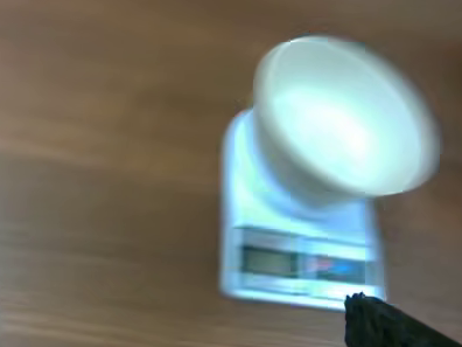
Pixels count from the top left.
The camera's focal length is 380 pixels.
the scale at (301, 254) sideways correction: 112mm to the right.
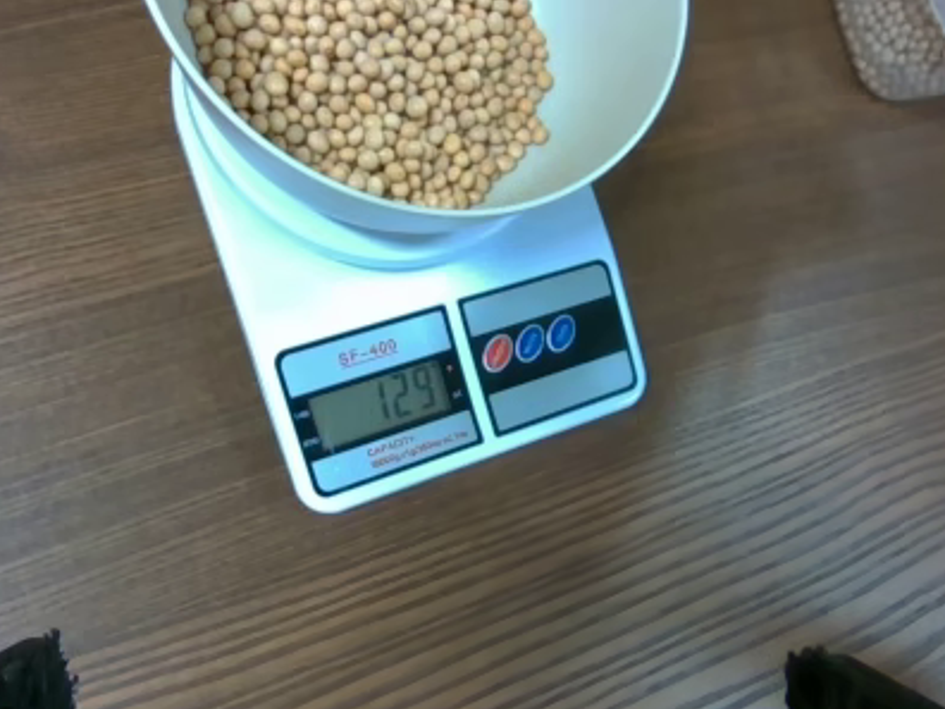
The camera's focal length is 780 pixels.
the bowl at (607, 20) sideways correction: 56mm to the right.
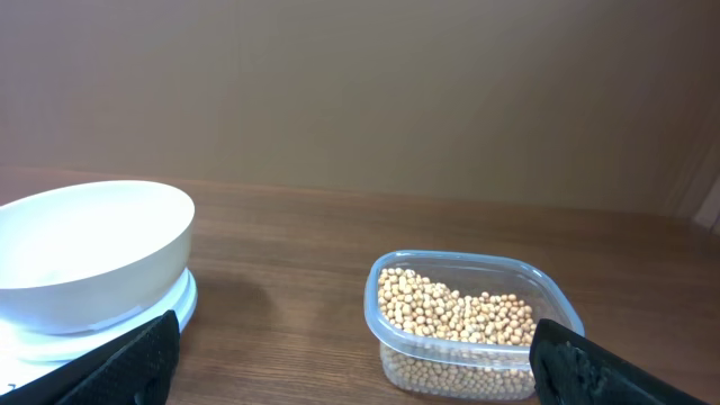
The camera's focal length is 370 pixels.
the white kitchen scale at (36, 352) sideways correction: 231mm to the left.
